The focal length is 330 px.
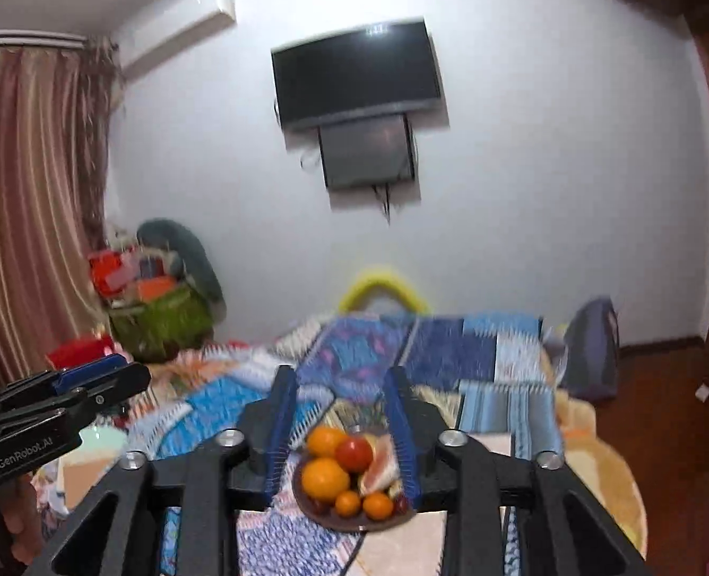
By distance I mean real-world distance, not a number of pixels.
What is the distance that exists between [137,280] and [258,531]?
156.0 cm

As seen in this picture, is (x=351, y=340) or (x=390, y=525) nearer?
(x=390, y=525)

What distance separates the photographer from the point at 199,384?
3.184 ft

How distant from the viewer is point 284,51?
1.230 m

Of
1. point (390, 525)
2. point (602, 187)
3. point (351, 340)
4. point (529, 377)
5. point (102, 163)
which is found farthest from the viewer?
point (102, 163)

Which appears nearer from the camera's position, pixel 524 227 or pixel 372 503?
pixel 372 503

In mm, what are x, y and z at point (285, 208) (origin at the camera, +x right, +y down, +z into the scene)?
(-336, -389, 1553)

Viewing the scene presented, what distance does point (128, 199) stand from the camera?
5.726 ft

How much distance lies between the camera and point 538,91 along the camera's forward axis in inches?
43.63

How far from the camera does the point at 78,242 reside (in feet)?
4.483

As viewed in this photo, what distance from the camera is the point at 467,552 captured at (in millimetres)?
43

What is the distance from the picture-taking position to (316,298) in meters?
1.666

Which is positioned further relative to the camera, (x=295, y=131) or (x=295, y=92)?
(x=295, y=131)

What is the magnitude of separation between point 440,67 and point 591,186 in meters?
0.872

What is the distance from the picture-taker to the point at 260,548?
0.299 m

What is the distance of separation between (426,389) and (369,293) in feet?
3.276

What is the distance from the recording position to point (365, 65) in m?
1.190

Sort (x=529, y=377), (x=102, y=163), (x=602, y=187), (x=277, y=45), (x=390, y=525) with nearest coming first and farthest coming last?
1. (x=390, y=525)
2. (x=529, y=377)
3. (x=602, y=187)
4. (x=277, y=45)
5. (x=102, y=163)

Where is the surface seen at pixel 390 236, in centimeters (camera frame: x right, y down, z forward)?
(16.4, -23.5, 148.7)

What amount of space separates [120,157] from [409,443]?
2.430 metres

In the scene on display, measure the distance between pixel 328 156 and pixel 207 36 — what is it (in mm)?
1113

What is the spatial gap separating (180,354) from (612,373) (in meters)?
1.876

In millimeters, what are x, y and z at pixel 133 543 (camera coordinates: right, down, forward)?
(-43, 51, 39)
